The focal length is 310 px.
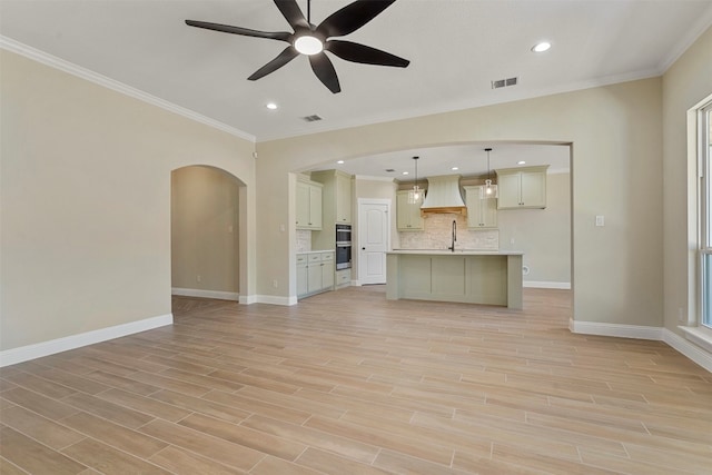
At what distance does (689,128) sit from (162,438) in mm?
4910

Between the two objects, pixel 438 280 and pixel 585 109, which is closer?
pixel 585 109

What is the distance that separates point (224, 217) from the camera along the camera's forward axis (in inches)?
239

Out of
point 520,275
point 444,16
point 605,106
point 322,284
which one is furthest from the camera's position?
point 322,284

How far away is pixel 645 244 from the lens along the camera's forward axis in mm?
3516

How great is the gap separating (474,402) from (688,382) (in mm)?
1784

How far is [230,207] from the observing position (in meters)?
6.02

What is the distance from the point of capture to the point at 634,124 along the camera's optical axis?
3.54 meters

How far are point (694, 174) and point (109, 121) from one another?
614 centimetres

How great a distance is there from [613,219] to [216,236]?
6239 mm

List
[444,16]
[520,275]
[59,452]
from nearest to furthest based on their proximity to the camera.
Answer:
[59,452], [444,16], [520,275]

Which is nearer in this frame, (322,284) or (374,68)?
(374,68)

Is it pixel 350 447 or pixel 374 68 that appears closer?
pixel 350 447

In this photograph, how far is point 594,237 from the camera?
3.71m

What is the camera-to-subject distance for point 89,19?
261 centimetres

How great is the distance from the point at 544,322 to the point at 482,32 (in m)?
3.64

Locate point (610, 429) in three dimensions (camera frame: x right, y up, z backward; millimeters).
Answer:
(1486, -1125, -1835)

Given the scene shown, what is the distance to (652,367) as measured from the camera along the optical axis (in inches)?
107

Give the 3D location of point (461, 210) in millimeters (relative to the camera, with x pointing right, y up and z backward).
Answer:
(2734, 694, -8164)

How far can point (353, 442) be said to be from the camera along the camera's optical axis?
1751 millimetres

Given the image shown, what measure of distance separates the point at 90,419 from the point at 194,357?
3.48 ft

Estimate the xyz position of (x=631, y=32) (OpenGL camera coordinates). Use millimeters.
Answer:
(2443, 1816, -2785)

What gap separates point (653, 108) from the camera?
11.4 feet
